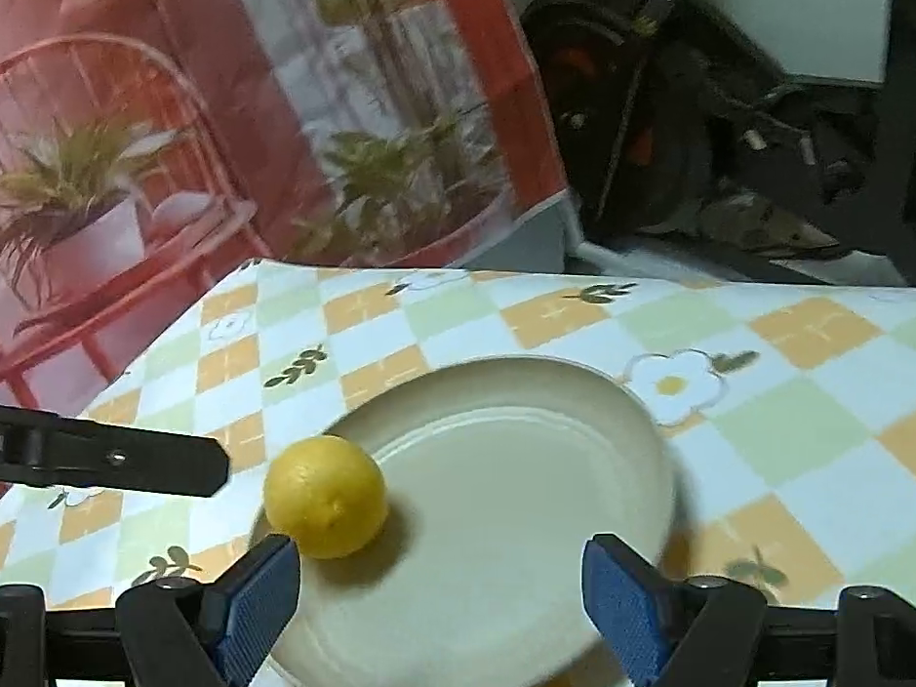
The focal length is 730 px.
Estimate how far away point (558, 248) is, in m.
1.276
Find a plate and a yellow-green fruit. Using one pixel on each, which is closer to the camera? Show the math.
Plate: pixel (508, 459), depth ≈ 33.9 cm
Yellow-green fruit: pixel (324, 494), depth ≈ 30.1 cm
Depths: 30.1 < 33.9
Closer: yellow-green fruit
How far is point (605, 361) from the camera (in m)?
0.381
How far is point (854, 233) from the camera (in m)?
0.861
